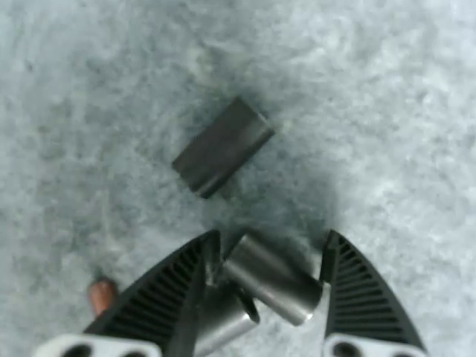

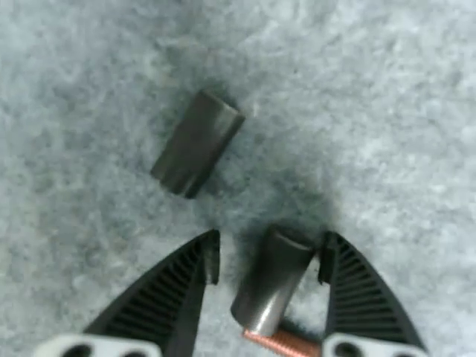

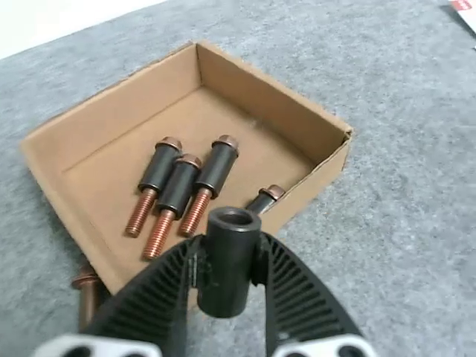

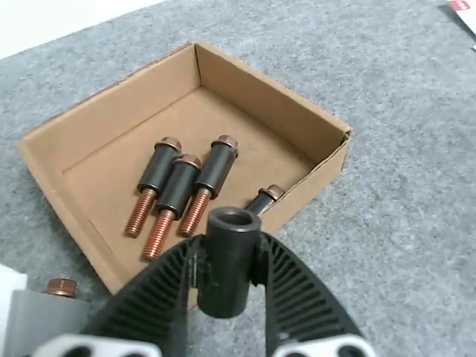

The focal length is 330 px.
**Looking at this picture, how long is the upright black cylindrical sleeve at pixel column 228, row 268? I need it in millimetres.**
40 millimetres

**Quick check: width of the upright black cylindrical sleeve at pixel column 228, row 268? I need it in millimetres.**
21 millimetres

